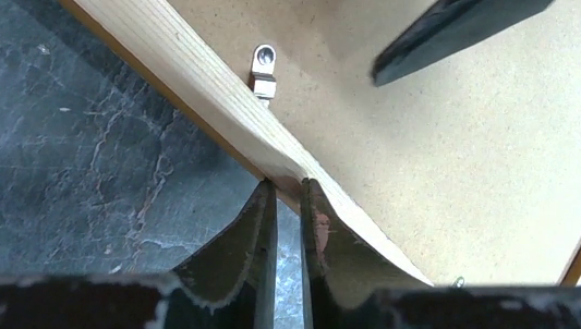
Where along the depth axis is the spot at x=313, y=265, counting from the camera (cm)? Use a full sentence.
Seen from the camera, the spot at x=313, y=265 lies at a depth of 8.4 centimetres.

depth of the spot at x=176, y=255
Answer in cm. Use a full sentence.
The camera sees the spot at x=176, y=255 at a depth of 15.3 centimetres.

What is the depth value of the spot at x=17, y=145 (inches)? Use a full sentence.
From where the picture was taken, the spot at x=17, y=145 is about 4.6 inches away.

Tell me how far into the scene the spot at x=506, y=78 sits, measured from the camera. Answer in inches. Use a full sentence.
From the viewpoint of this photo, the spot at x=506, y=78 is 8.7 inches away.

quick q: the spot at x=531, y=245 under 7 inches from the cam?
nope

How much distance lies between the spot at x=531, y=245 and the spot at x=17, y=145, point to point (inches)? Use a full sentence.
Taking depth into account, the spot at x=531, y=245 and the spot at x=17, y=145 are 11.0 inches apart.

